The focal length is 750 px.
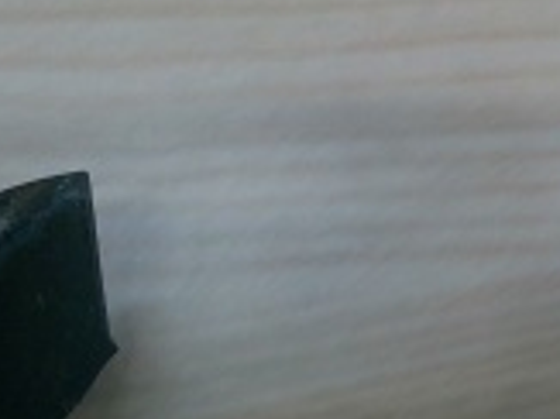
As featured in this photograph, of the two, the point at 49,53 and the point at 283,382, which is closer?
the point at 283,382

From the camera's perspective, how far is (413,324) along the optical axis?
106 millimetres

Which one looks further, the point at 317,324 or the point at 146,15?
the point at 146,15

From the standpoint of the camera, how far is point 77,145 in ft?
0.39

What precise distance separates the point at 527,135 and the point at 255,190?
0.146ft

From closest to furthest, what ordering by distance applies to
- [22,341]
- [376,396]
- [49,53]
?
[22,341]
[376,396]
[49,53]

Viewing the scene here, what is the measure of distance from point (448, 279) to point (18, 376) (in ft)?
0.19

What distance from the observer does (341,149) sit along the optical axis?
0.12m

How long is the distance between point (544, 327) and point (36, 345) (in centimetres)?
6.7

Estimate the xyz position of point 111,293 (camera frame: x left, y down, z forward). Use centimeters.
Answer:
(2.3, 1.2, 11.0)

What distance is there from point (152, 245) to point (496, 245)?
0.166 ft

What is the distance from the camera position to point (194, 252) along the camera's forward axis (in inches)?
4.37

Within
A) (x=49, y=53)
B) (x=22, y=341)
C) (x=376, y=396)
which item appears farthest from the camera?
(x=49, y=53)

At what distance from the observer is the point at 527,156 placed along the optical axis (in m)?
0.12

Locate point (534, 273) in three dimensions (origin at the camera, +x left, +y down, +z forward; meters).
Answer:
(-0.038, 0.010, 0.108)

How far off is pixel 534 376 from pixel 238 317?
1.66 inches

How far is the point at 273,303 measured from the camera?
108 mm

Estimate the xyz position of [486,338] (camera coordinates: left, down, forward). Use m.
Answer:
(-0.030, 0.018, 0.104)

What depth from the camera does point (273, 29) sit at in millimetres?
126

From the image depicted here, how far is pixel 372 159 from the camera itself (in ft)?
0.38

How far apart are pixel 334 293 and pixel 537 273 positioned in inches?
1.20

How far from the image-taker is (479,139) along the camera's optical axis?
11.7 centimetres
